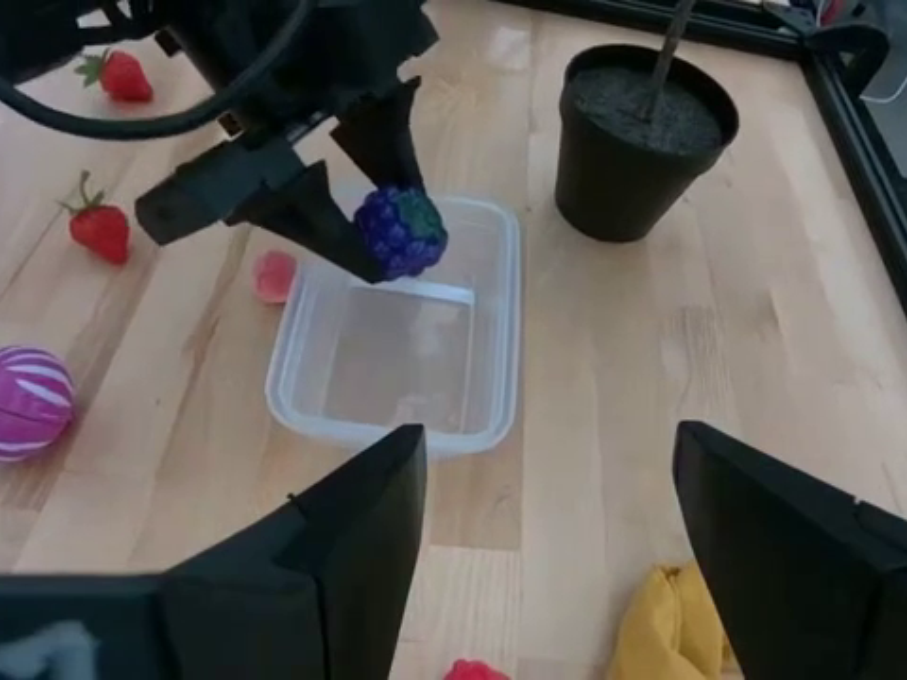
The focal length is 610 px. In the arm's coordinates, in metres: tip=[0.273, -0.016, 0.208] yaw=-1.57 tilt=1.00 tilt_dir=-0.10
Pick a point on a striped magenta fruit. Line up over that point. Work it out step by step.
Striped magenta fruit: at (10, 397)
Where the gripper would land: (439, 656)
Gap right in the picture ~ -0.205 m
Gap up in the picture ~ 0.090 m
Picture right, in the arm's axes = (cos(yaw), sin(yaw)) = (cos(-1.57), sin(-1.57)) = (0.001, -1.000)
Picture up, in the arm's axes = (-sin(yaw), cos(yaw)) = (1.000, 0.001)
Move = gap right * picture right + gap up * picture up = -0.205 * (0.001, -1.000) + 0.090 * (1.000, 0.001) = (0.090, 0.205) m
New position = tip + move = (0.273, -0.016) + (0.090, 0.205) = (0.363, 0.189) m
Length of the move = sqrt(0.090**2 + 0.205**2) = 0.224 m
Lined up to begin with (within 0.02 m)? 0.224 >= 0.02, so no
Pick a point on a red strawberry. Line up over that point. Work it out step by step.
Red strawberry: at (99, 227)
Where the gripper would land: (439, 656)
Gap right in the picture ~ -0.217 m
Gap up in the picture ~ 0.215 m
Picture right, in the arm's axes = (cos(yaw), sin(yaw)) = (cos(-1.57), sin(-1.57)) = (0.001, -1.000)
Picture up, in the arm's axes = (-sin(yaw), cos(yaw)) = (1.000, 0.001)
Move = gap right * picture right + gap up * picture up = -0.217 * (0.001, -1.000) + 0.215 * (1.000, 0.001) = (0.215, 0.217) m
New position = tip + move = (0.273, -0.016) + (0.215, 0.217) = (0.488, 0.201) m
Length of the move = sqrt(0.215**2 + 0.217**2) = 0.305 m
Lined up to begin with (within 0.02 m)? 0.305 >= 0.02, so no
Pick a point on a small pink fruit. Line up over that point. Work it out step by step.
Small pink fruit: at (274, 265)
Where the gripper would land: (439, 656)
Gap right in the picture ~ -0.115 m
Gap up in the picture ~ 0.208 m
Picture right, in the arm's axes = (cos(yaw), sin(yaw)) = (cos(-1.57), sin(-1.57)) = (0.001, -1.000)
Picture up, in the arm's axes = (-sin(yaw), cos(yaw)) = (1.000, 0.001)
Move = gap right * picture right + gap up * picture up = -0.115 * (0.001, -1.000) + 0.208 * (1.000, 0.001) = (0.208, 0.115) m
New position = tip + move = (0.273, -0.016) + (0.208, 0.115) = (0.481, 0.099) m
Length of the move = sqrt(0.208**2 + 0.115**2) = 0.238 m
Lined up to begin with (within 0.02 m)? 0.238 >= 0.02, so no
